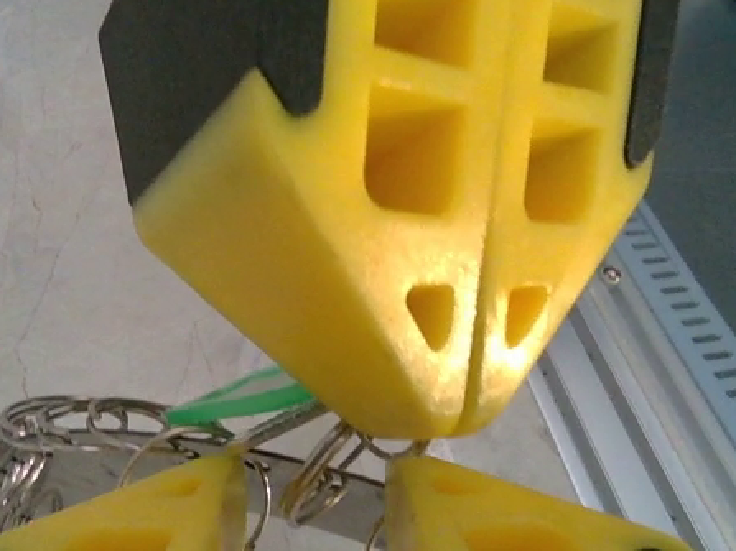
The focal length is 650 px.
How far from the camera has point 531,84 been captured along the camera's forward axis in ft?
0.201

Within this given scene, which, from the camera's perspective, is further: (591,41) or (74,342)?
(74,342)

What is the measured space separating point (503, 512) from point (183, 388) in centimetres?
25.1

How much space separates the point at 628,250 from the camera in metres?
0.403

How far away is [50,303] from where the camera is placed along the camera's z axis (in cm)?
31.7

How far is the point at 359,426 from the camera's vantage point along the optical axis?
72mm

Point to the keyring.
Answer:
(336, 459)

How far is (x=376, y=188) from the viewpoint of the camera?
6.5cm

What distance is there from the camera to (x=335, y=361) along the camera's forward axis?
63 mm

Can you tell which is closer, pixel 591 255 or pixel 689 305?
pixel 591 255

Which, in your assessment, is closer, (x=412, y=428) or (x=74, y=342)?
(x=412, y=428)

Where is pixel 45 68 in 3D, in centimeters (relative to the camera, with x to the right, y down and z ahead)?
(-22.4, -14.4, 42.3)

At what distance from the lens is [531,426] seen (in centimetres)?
32.3

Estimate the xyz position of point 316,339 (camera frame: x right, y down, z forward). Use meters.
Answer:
(-0.005, 0.006, 0.062)

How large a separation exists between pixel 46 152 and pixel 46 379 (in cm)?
15.7

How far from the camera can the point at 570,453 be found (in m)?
0.317

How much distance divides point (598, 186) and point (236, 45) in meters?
0.041

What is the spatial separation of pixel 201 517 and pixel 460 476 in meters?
0.033
